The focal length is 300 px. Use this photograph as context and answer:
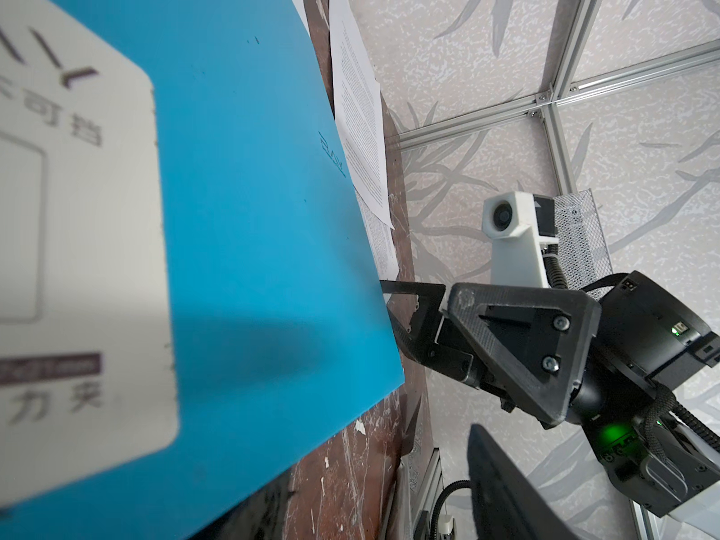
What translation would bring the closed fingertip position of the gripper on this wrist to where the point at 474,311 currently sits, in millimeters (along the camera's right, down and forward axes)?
(51, -32, 50)

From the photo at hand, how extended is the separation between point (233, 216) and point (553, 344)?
15.9cm

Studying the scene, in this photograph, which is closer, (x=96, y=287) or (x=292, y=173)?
(x=96, y=287)

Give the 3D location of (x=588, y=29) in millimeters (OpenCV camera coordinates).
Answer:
(410, -403, 515)

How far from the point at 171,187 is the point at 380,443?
1.175 ft

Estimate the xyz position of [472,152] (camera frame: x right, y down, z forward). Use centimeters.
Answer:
(29.3, -28.3, 76.5)

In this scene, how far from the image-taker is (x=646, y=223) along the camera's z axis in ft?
1.995

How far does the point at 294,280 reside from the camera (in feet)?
0.355

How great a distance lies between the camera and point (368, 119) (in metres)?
0.499

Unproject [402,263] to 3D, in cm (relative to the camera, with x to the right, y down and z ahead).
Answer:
(8.6, -1.1, 59.9)

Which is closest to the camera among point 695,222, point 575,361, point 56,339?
point 56,339

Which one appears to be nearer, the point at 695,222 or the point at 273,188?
the point at 273,188

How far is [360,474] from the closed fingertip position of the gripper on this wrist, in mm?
236

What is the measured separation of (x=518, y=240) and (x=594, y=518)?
2.231 feet

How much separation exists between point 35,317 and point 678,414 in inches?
14.94

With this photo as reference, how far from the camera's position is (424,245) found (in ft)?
2.532

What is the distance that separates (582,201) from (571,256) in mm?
112

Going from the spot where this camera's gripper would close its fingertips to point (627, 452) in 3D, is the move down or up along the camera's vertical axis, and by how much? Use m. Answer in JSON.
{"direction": "down", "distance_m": 0.076}

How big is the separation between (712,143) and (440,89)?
1.892 ft

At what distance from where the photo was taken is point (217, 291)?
0.074 meters

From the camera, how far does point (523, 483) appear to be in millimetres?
66

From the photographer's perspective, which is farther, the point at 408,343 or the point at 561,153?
the point at 561,153

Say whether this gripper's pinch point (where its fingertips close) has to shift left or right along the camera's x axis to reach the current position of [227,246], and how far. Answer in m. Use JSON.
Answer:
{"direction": "left", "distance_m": 0.038}

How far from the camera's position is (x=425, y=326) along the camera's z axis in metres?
0.255

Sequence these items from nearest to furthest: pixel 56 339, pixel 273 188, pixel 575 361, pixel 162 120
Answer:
1. pixel 56 339
2. pixel 162 120
3. pixel 273 188
4. pixel 575 361

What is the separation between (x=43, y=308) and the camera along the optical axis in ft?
0.150

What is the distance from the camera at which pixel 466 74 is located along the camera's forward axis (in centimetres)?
64.4
